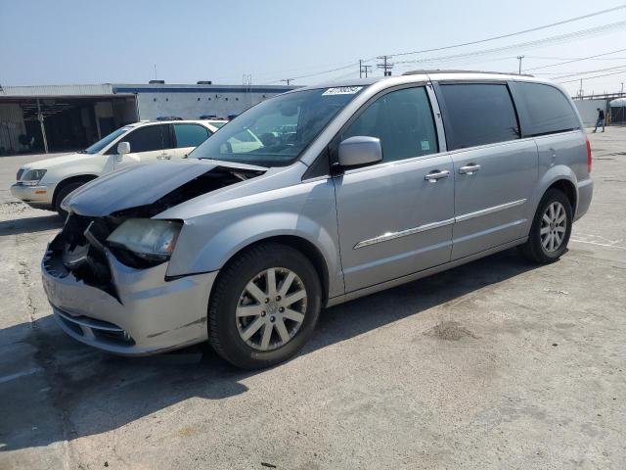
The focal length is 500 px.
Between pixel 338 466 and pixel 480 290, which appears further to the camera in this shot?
pixel 480 290

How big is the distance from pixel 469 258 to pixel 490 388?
1665 mm

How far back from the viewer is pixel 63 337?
4004 mm

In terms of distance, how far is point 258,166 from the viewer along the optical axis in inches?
137

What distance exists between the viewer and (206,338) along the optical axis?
3.12 metres

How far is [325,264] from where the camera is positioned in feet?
11.5

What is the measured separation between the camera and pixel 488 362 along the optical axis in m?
3.32

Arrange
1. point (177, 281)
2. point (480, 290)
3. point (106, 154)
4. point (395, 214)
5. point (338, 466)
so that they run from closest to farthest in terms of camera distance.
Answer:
1. point (338, 466)
2. point (177, 281)
3. point (395, 214)
4. point (480, 290)
5. point (106, 154)

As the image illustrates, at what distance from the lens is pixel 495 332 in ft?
12.4

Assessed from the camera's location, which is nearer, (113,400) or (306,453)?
(306,453)

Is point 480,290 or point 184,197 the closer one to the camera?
point 184,197

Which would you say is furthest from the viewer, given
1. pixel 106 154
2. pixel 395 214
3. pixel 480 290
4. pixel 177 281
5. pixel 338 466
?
pixel 106 154

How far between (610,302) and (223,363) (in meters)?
3.24

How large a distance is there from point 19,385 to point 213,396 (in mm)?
1323

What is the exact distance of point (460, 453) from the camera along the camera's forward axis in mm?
2465

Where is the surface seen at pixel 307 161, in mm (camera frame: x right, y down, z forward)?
(-37, -504, 3445)

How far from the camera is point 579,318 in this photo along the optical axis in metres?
3.96

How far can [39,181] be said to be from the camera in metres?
8.75

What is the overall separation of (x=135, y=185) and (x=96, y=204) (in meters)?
0.27

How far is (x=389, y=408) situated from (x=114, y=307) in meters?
1.69

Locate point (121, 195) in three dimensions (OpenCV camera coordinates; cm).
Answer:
(-124, -26, 328)

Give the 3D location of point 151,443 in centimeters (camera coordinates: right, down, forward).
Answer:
(-85, 109, 265)

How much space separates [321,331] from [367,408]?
1.11m
